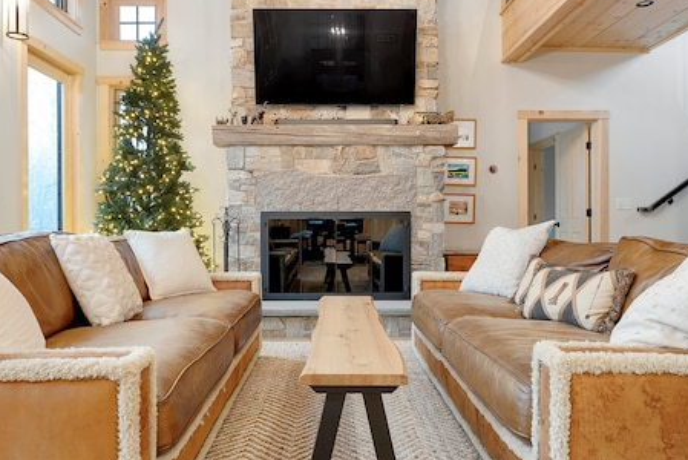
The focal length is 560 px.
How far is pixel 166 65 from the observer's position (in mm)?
5271

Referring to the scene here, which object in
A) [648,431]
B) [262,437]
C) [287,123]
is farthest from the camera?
[287,123]

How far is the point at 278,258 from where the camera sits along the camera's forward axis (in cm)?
480

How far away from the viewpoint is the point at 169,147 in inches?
203

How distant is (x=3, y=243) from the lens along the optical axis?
2075mm

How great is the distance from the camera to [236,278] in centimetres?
350

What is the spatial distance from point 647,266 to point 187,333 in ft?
5.81

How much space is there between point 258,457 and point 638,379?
4.38 feet

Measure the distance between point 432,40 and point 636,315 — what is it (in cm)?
424

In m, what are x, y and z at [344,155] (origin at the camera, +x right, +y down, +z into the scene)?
(0.00, -0.64, 4.82)

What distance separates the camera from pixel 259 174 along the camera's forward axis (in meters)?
4.80

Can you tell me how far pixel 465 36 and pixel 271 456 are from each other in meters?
4.86

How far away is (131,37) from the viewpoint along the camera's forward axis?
582cm

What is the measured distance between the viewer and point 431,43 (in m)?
5.30

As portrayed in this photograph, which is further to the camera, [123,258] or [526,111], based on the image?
[526,111]

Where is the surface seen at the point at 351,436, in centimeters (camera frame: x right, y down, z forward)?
(3, 82, 225)

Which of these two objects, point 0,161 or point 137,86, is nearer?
point 0,161

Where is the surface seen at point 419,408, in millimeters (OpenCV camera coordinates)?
(344, 820, 2592)

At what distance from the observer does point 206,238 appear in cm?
527

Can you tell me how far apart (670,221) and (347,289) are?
3525 millimetres

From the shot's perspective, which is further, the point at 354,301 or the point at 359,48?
the point at 359,48

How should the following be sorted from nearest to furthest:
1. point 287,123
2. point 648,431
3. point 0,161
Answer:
1. point 648,431
2. point 0,161
3. point 287,123

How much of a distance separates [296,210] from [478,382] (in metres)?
3.10
